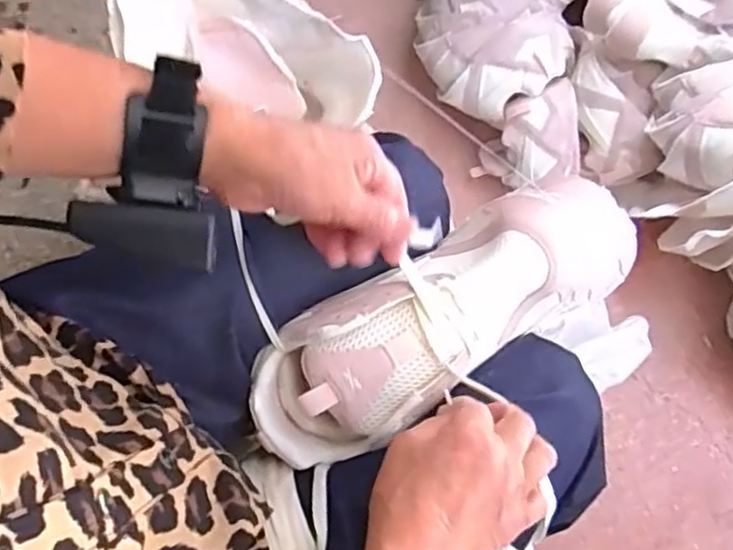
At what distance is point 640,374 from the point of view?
2.820 ft

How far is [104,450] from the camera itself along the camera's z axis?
0.313 meters

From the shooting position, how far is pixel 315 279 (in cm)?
45.3

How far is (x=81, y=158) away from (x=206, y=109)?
0.061 metres

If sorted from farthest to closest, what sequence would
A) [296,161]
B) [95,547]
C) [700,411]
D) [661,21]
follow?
[700,411] > [661,21] > [296,161] > [95,547]

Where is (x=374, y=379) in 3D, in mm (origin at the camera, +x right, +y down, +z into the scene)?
(5, 66, 432)

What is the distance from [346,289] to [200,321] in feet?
0.333

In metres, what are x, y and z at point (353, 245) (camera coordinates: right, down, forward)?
(-0.007, -0.017, 0.399)

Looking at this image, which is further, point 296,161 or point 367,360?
point 367,360

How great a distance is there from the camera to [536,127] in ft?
2.634

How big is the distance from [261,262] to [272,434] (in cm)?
11.3

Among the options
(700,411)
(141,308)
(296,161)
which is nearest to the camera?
(296,161)

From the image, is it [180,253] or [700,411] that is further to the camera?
[700,411]

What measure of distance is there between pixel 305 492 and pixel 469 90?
562mm

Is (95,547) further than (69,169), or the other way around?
(69,169)

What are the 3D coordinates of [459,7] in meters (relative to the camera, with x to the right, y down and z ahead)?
(0.115, -0.331, 0.843)

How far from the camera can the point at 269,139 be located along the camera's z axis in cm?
32.3

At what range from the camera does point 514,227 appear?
0.452 meters

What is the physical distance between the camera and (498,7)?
0.835 m

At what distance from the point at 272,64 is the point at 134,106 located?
23.6 cm

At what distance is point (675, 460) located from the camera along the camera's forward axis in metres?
0.838

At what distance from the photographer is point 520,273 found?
1.472 feet

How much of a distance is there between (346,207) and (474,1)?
59.4 centimetres
